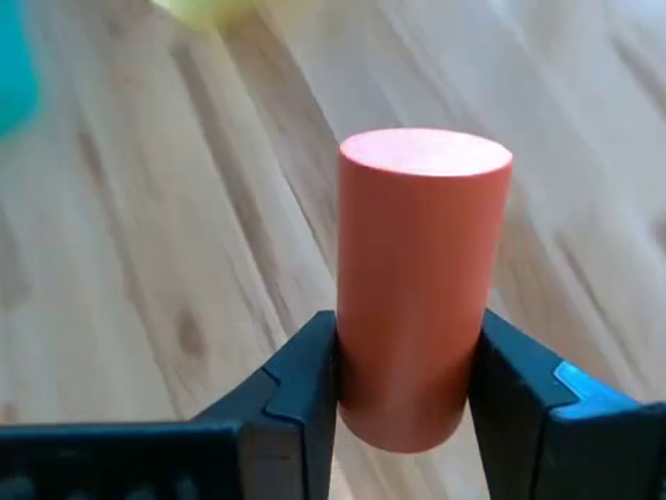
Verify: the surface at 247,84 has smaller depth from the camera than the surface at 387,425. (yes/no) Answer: No
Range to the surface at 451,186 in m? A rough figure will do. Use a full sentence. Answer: The range from the camera to the surface at 451,186 is 0.07 m.
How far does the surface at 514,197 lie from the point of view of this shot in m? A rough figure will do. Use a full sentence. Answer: The camera is separated from the surface at 514,197 by 0.27 m.
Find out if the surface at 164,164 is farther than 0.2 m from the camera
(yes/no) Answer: Yes
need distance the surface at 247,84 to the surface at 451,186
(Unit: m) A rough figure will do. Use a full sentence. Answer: Measured in 3D, the distance from the surface at 247,84 to the surface at 451,186 is 0.31 m.
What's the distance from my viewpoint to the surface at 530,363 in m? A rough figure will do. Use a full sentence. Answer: The range from the camera to the surface at 530,363 is 0.07 m.
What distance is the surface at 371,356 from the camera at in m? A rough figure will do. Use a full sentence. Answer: The surface at 371,356 sits 0.08 m from the camera.
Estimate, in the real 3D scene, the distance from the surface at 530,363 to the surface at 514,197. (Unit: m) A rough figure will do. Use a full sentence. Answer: The distance from the surface at 530,363 to the surface at 514,197 is 0.22 m.
